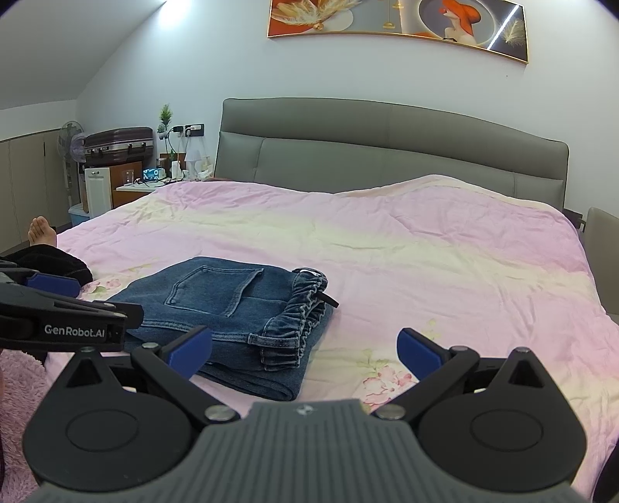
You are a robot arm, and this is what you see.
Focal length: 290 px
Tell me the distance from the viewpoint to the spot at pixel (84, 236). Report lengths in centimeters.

62.6

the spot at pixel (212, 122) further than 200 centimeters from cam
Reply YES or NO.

NO

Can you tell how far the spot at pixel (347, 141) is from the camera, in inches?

48.9

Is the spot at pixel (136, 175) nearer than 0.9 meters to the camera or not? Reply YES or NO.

NO

